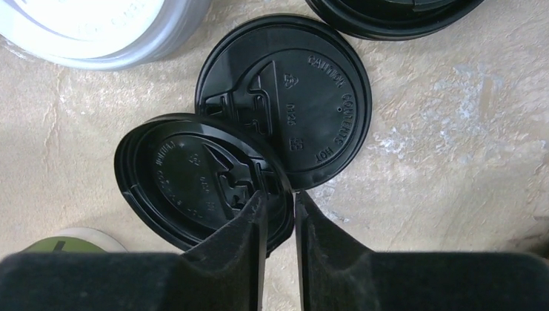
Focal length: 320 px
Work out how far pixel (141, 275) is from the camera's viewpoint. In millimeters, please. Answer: 33 mm
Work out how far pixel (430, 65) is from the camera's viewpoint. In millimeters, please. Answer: 159 mm
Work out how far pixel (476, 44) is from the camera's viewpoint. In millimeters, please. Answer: 155 mm
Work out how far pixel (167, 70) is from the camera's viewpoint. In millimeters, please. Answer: 166 mm
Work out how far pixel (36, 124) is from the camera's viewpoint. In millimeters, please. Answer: 178 mm
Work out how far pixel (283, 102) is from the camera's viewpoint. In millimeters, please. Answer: 153 mm
